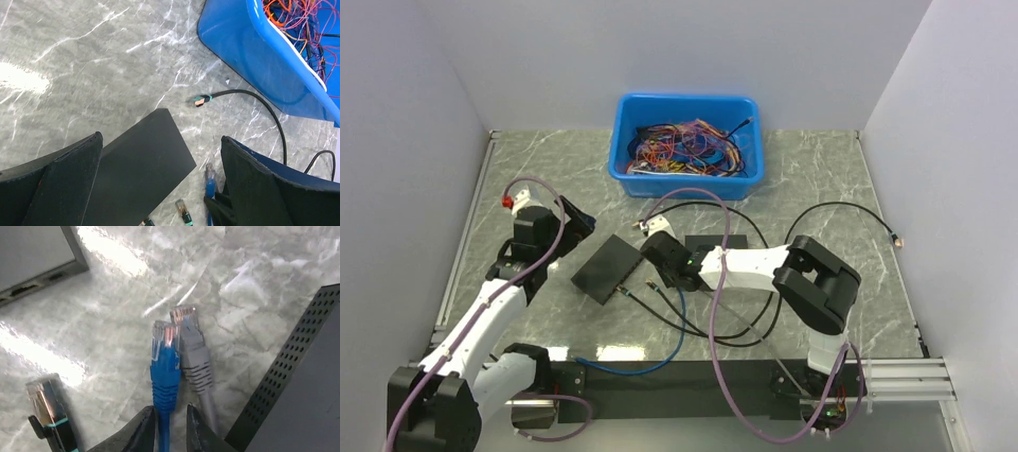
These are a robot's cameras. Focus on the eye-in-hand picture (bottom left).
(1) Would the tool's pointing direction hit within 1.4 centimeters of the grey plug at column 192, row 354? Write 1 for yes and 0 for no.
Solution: 0
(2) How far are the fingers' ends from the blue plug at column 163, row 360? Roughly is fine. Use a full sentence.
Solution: The distance separating the blue plug at column 163, row 360 from the fingertips is 3 centimeters.
